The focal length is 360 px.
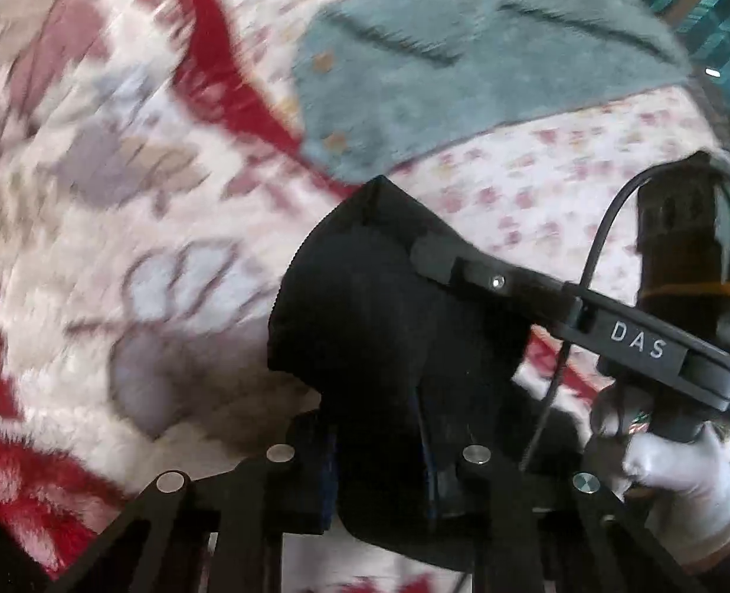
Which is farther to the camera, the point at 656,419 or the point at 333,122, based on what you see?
the point at 333,122

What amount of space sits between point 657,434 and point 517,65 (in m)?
0.500

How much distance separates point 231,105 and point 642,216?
423mm

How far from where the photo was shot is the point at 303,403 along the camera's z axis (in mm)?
178

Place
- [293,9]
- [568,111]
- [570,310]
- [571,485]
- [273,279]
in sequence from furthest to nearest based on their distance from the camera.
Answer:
[568,111] > [293,9] > [273,279] > [570,310] > [571,485]

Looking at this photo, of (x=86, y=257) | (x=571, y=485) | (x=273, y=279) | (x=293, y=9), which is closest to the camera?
(x=571, y=485)

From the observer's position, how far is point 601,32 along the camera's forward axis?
1.183 feet

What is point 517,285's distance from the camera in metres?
0.123

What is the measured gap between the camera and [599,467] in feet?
0.456

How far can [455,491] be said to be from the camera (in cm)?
6.8

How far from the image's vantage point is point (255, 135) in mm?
363

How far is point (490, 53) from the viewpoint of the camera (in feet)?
1.326

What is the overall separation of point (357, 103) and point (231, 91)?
0.159m

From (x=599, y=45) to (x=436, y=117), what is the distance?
32.2 centimetres

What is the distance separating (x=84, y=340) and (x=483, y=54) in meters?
0.537

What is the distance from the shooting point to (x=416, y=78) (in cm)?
40.2

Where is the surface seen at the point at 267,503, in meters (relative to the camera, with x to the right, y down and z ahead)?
(-0.020, 0.042, 0.063)

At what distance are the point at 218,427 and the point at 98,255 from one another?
11.3cm

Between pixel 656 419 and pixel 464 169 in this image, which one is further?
pixel 464 169

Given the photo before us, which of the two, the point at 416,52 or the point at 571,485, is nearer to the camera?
the point at 571,485

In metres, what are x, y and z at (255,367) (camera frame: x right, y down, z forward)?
(-0.055, 0.036, 0.174)

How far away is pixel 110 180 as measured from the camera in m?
0.191

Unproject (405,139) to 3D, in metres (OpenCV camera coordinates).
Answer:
(0.048, -0.191, 0.410)
